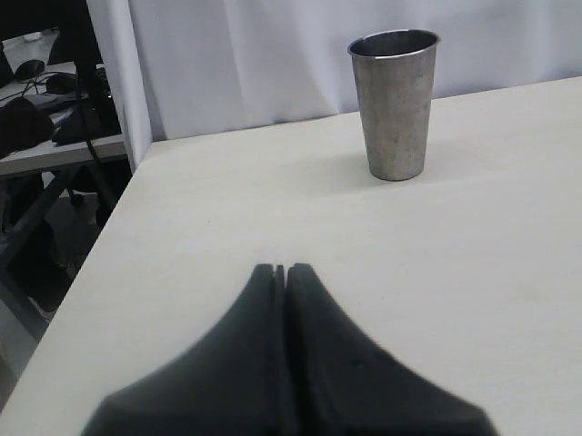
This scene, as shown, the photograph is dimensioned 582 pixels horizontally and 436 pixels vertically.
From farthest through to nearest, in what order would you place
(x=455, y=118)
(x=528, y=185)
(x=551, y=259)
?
(x=455, y=118) > (x=528, y=185) > (x=551, y=259)

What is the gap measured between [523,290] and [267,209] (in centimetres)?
26.0

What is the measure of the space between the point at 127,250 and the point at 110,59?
0.279 m

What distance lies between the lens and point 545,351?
0.985 feet

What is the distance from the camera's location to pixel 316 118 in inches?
26.77

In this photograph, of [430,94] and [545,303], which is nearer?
[545,303]

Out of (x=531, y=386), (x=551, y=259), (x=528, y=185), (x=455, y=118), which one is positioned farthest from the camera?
(x=455, y=118)

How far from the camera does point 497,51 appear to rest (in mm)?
636

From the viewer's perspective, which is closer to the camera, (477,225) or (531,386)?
(531,386)

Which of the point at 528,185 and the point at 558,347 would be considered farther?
the point at 528,185

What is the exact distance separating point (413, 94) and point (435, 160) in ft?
0.374

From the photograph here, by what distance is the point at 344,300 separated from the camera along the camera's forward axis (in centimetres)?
36.6

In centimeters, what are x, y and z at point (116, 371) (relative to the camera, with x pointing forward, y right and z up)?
(34.5, -13.2, -13.3)

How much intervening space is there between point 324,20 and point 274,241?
32.9cm

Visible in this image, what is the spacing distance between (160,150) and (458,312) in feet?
1.620

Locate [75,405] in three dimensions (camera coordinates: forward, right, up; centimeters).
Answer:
(32.5, -15.4, -15.0)

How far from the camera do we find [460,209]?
0.441 meters

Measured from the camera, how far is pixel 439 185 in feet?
1.577

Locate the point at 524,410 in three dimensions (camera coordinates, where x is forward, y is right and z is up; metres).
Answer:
(0.271, 0.141, -0.128)

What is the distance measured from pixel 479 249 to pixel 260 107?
389 millimetres

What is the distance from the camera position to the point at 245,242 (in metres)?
0.452

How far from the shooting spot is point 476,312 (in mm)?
336

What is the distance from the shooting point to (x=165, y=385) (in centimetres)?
6.2
